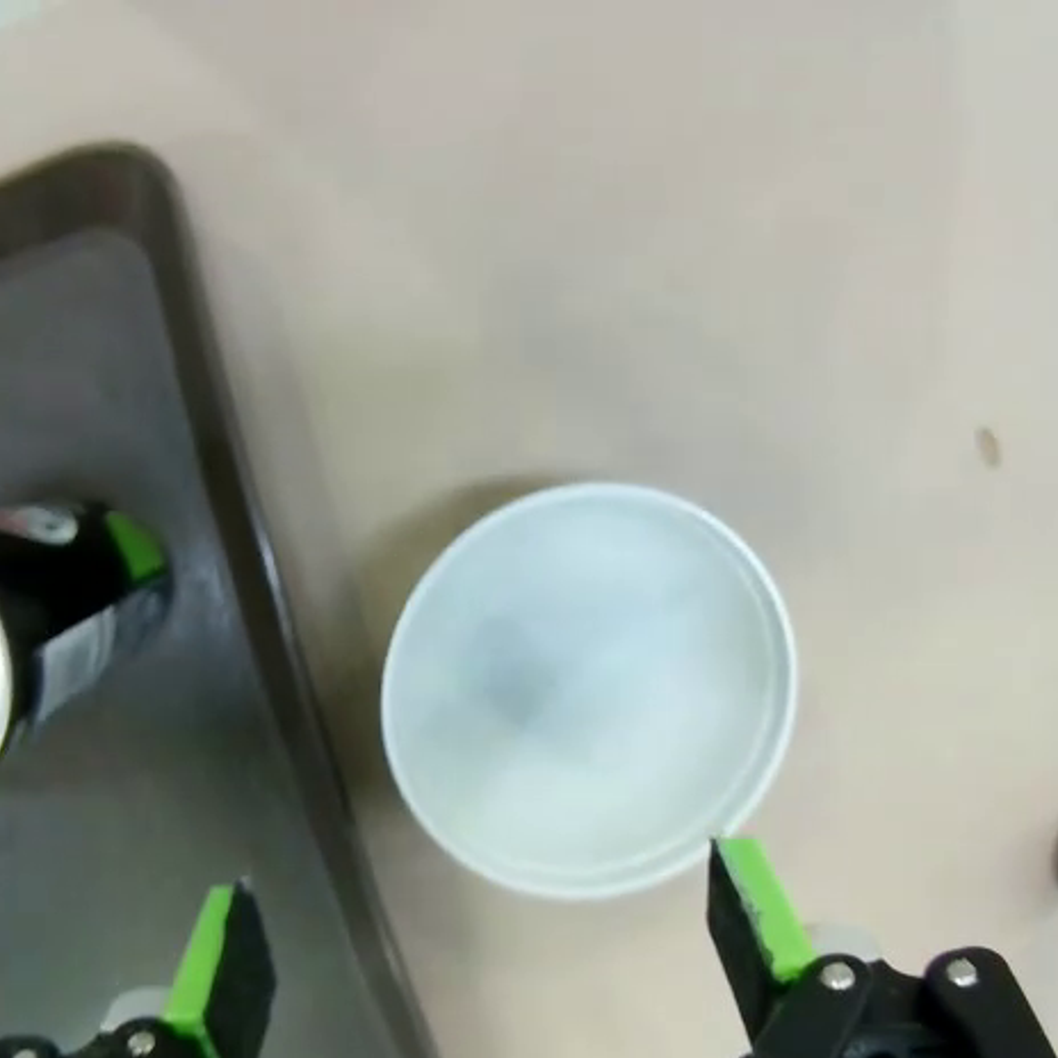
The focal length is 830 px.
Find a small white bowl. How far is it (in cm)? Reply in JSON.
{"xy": [591, 682], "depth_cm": 25.2}
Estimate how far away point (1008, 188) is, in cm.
24.7
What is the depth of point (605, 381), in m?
0.247
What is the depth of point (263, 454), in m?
0.244
